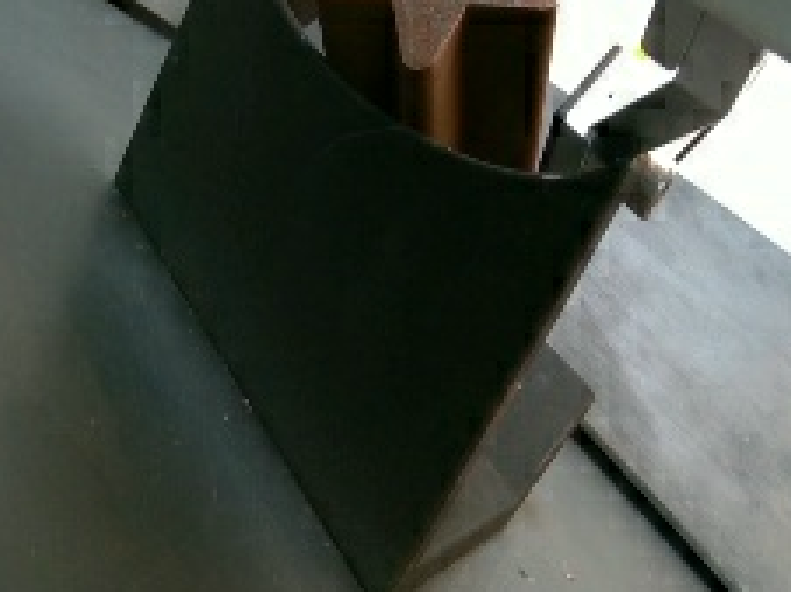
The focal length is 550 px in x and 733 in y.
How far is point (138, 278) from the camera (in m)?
0.131
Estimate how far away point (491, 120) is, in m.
0.131
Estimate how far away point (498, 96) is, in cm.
12.7
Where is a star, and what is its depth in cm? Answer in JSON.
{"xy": [470, 29], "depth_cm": 12.2}
